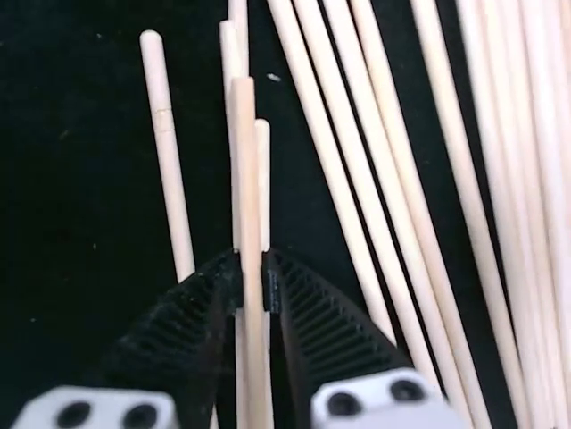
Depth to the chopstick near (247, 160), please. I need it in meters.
about 0.115 meters
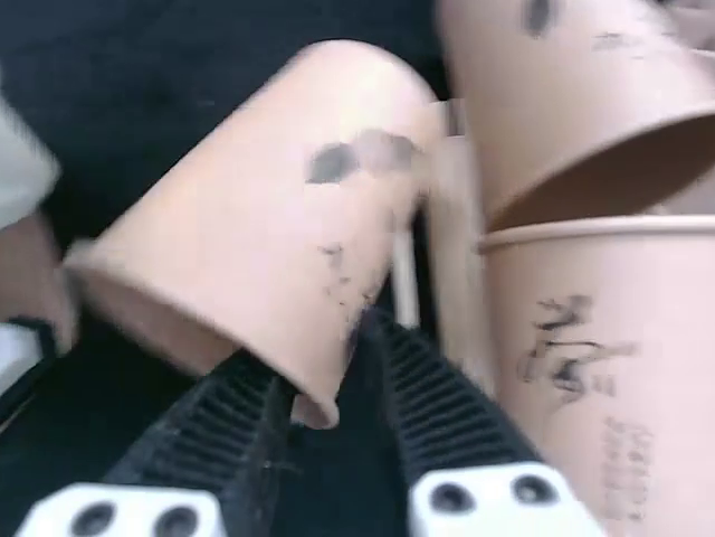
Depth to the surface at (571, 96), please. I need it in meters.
about 0.129 meters
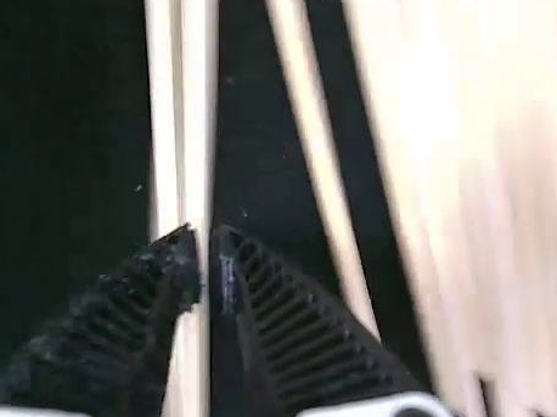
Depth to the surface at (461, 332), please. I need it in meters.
about 0.174 meters
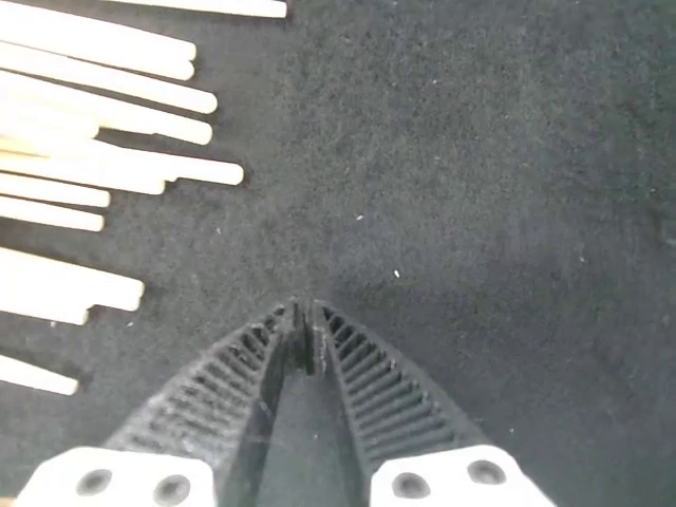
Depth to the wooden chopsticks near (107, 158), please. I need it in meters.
about 0.147 meters
